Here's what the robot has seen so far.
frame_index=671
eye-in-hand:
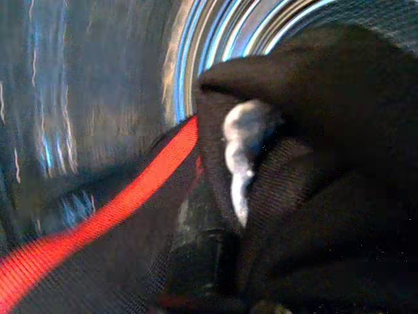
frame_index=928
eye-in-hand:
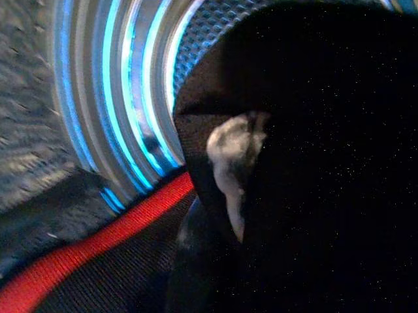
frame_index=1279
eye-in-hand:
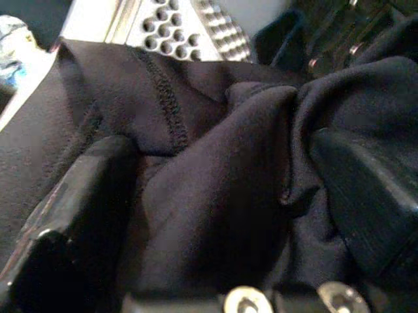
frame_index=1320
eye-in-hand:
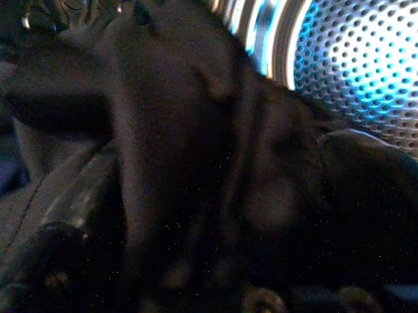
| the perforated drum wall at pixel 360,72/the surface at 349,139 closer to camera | The surface at 349,139 |
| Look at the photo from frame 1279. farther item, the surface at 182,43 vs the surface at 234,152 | The surface at 182,43 |
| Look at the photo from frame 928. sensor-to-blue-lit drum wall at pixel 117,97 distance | 17 inches |
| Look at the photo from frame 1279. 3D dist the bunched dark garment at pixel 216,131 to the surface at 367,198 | 2 inches |
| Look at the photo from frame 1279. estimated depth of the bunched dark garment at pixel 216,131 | 3 inches |
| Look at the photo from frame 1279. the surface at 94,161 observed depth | 3 inches |
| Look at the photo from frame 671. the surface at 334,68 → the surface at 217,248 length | 2 inches |
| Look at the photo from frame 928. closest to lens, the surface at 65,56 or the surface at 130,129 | The surface at 65,56 |
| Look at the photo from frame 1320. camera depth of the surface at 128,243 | 3 inches |
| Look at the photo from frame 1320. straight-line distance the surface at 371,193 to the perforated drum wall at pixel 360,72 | 14 inches |
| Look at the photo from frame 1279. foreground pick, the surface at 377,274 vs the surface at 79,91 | The surface at 377,274 |
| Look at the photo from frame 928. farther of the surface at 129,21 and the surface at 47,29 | The surface at 129,21 |
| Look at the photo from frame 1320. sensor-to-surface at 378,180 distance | 3 inches |
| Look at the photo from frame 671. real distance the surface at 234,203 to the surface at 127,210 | 2 inches |
